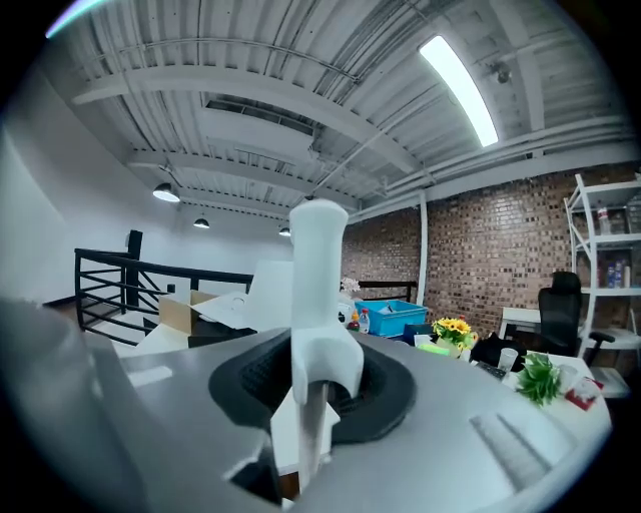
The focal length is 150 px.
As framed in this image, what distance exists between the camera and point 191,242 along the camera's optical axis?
181.52 inches

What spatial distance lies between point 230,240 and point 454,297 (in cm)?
628.6

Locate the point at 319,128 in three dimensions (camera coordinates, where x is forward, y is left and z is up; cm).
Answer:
(180.3, -4.7, 175.8)

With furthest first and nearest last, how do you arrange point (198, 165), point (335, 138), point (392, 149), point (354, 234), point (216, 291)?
1. point (216, 291)
2. point (354, 234)
3. point (198, 165)
4. point (335, 138)
5. point (392, 149)

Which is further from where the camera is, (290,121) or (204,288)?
(204,288)

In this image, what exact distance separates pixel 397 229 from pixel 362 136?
1.934m

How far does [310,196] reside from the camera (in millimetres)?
2987

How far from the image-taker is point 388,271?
2.930m

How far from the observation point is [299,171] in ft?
9.699

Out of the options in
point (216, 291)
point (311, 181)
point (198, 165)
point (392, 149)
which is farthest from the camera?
point (216, 291)

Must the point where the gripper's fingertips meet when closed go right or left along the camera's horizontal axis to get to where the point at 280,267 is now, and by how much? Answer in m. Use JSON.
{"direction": "left", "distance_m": 0.085}

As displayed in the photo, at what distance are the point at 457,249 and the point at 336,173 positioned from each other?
2.370 metres

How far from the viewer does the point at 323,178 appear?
10.329 ft

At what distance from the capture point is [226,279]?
3.814 ft

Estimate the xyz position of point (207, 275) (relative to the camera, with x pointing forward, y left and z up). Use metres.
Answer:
(1.082, 0.893, -0.185)

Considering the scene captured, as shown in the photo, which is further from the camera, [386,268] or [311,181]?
[311,181]

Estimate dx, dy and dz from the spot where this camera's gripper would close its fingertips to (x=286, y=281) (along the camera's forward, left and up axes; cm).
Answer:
(26.8, 6.8, -1.9)

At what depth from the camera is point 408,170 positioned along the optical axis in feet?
6.635

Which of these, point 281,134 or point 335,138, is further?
point 335,138

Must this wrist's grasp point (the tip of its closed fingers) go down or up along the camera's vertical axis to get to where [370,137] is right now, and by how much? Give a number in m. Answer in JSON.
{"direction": "up", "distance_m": 1.476}

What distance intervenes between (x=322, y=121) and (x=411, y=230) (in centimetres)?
232.0

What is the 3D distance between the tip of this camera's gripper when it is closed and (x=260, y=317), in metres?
0.295

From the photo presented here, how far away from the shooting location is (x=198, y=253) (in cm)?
469.7

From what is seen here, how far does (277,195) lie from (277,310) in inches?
174.36

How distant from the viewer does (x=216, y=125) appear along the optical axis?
132.5 cm

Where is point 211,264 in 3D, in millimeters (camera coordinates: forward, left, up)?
(4861, 3803, -419)

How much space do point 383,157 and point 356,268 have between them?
2583 mm
